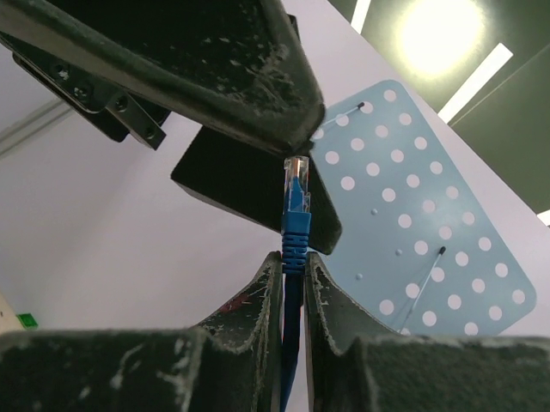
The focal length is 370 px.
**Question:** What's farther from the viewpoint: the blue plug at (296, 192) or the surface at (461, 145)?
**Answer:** The surface at (461, 145)

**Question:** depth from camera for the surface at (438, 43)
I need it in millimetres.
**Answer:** 1209 mm

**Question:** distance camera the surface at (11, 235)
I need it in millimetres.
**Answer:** 780 mm

